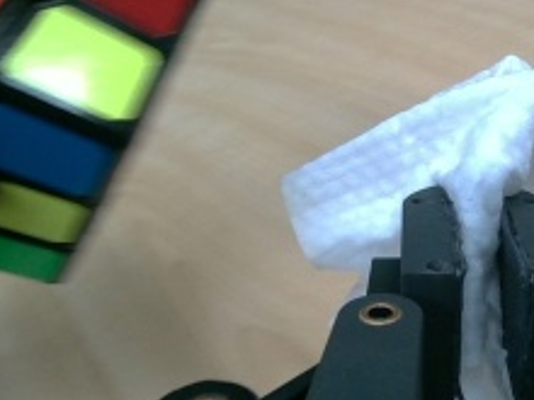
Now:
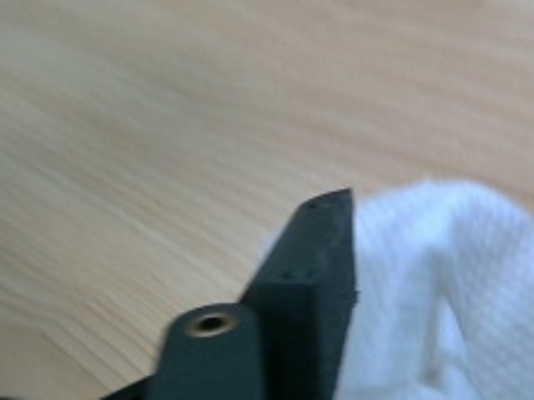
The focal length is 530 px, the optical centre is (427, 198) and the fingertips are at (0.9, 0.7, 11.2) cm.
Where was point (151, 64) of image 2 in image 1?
[356, 97]
